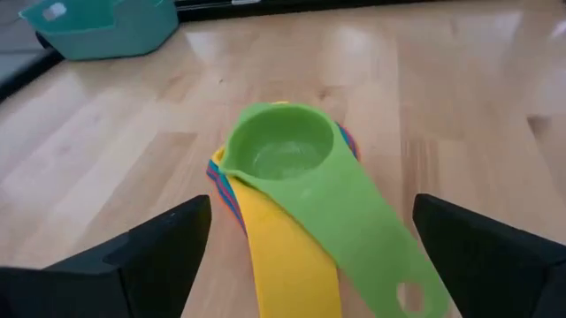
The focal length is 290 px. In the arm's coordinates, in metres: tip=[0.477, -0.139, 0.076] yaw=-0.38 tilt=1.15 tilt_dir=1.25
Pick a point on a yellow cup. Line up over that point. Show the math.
Yellow cup: at (285, 256)
Going straight down, the gripper lands at: (314, 230)
Offset right in the image ≈ -0.012 m
Offset up in the image ≈ -0.009 m
Image right, in the arm's axes = (cos(yaw), sin(yaw)) = (cos(-0.38), sin(-0.38)) = (0.929, -0.371)
Image up, in the arm's axes = (-sin(yaw), cos(yaw)) = (0.371, 0.929)
Move = offset right × image right + offset up × image up = -0.012 × (0.929, -0.371) + (-0.009) × (0.371, 0.929) = (-0.014, -0.004) m
New position = tip + move = (0.477, -0.139) + (-0.014, -0.004) = (0.463, -0.143) m
Length of the move = √((-0.014)² + (-0.004)²) = 0.015 m
Already lined up (within 0.02 m)? 0.015 < 0.02, so yes
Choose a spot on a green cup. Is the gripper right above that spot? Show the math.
Green cup: at (282, 158)
Going straight down, the gripper lands at: (314, 230)
Offset right in the image ≈ -0.016 m
Offset up in the image ≈ 0.061 m
Image right, in the arm's axes = (cos(yaw), sin(yaw)) = (cos(-0.38), sin(-0.38)) = (0.929, -0.371)
Image up, in the arm's axes = (-sin(yaw), cos(yaw)) = (0.371, 0.929)
Move = offset right × image right + offset up × image up = -0.016 × (0.929, -0.371) + 0.061 × (0.371, 0.929) = (0.008, 0.063) m
New position = tip + move = (0.477, -0.139) + (0.008, 0.063) = (0.485, -0.076) m
Length of the move = √(0.008² + 0.063²) = 0.064 m
Lined up (within 0.02 m)? 0.064 ≥ 0.02, so no
